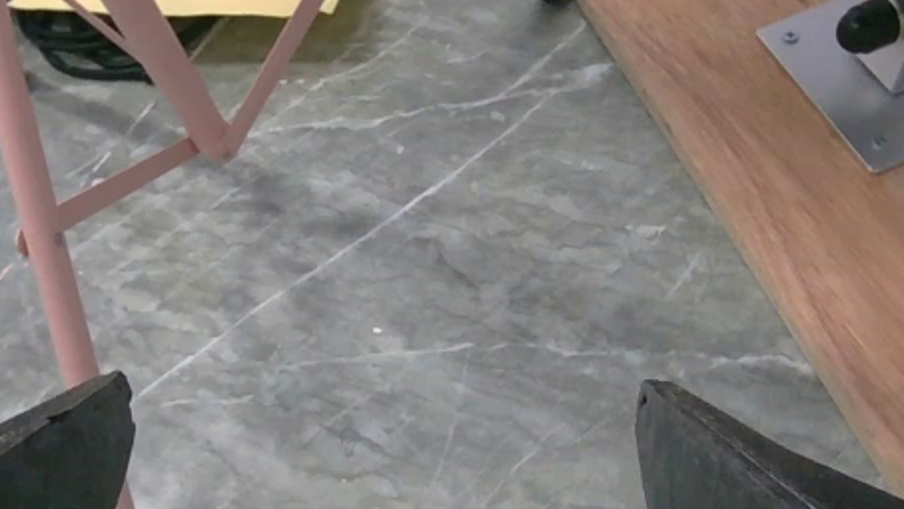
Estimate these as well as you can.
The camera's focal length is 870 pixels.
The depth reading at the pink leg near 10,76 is 283mm.
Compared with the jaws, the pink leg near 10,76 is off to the left.
